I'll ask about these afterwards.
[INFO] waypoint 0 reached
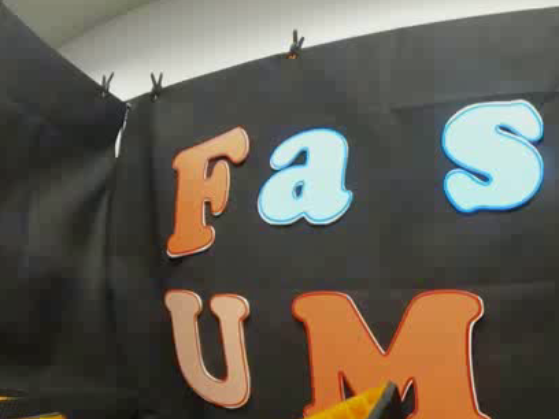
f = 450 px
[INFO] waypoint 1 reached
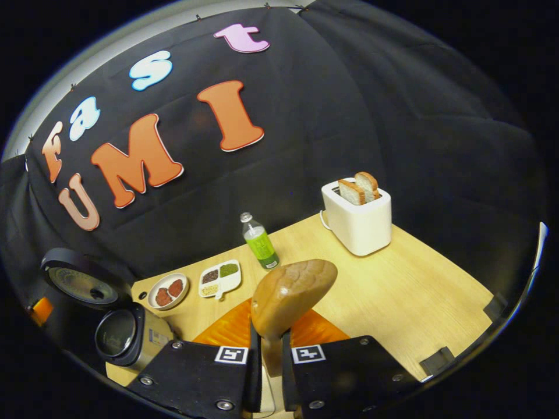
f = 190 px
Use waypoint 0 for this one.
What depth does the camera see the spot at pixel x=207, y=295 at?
935 millimetres
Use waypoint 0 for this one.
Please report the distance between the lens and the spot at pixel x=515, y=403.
561 millimetres
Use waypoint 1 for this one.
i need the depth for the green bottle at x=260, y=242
481 millimetres
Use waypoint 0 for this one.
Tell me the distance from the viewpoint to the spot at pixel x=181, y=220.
977 millimetres
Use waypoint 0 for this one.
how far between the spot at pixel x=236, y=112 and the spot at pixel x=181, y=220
299 millimetres
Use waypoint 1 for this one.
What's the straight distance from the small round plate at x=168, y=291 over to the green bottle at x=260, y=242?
449 millimetres
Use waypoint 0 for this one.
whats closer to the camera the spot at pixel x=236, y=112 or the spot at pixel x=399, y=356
the spot at pixel x=399, y=356
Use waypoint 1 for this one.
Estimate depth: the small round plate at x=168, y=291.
551 millimetres
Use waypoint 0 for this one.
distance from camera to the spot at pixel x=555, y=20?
741 millimetres
